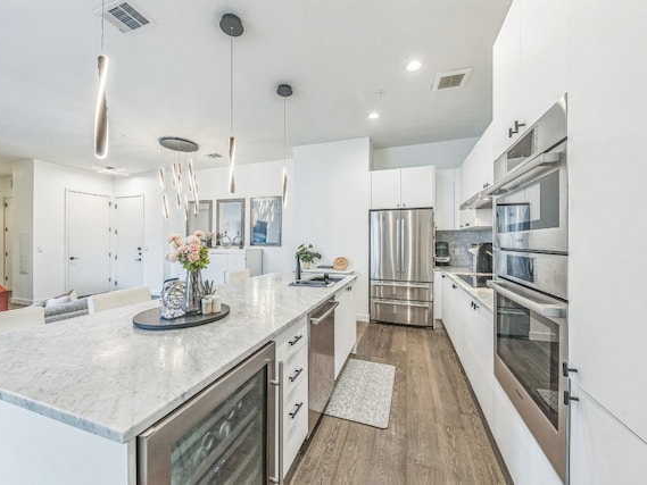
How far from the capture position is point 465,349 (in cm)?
255

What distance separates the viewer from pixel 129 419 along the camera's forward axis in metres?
0.63

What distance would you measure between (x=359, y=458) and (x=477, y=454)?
727 mm

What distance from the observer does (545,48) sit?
1093 millimetres

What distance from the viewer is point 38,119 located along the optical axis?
12.2 feet

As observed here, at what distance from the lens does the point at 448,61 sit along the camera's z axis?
273 cm

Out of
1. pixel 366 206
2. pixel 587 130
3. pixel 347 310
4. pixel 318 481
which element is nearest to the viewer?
pixel 587 130

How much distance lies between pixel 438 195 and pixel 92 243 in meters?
7.71

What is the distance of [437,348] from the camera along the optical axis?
11.3ft

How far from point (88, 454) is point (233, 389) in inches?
16.2

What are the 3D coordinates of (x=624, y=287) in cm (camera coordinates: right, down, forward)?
(72, 11, 70)

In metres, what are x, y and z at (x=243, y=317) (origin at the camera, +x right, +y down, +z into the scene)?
(-0.44, 0.41, 1.50)

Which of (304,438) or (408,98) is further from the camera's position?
(408,98)

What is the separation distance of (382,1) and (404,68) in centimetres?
89

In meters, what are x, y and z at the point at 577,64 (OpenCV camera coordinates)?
(0.78, -0.55, 0.90)

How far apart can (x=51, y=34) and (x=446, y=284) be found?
4.77 metres

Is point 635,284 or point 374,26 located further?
point 374,26

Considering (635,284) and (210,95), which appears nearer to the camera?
(635,284)

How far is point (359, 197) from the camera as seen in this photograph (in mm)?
4621

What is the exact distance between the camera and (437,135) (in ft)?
15.2

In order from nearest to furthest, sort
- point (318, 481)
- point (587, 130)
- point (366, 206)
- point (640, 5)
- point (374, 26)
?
point (640, 5) → point (587, 130) → point (318, 481) → point (374, 26) → point (366, 206)

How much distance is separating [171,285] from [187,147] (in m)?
4.14

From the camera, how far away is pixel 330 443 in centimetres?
181
